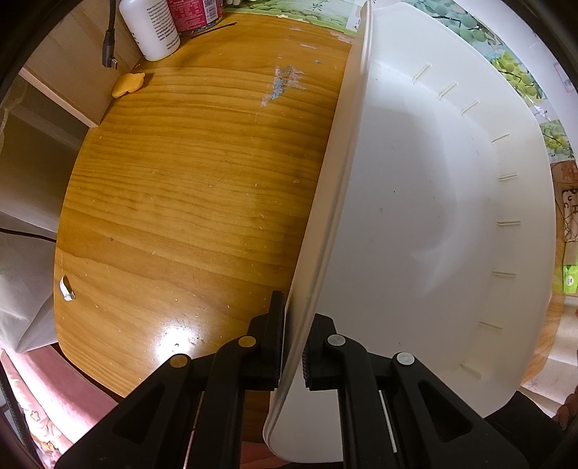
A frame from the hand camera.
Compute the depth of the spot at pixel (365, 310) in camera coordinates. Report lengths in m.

0.166 meters

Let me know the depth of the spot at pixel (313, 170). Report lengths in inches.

7.7 inches

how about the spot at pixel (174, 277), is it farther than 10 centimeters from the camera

Yep

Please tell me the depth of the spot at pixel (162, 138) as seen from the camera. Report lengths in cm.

18.2 centimeters

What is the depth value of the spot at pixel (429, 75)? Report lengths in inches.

6.1 inches

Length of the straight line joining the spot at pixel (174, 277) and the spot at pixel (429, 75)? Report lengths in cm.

33.8 centimeters

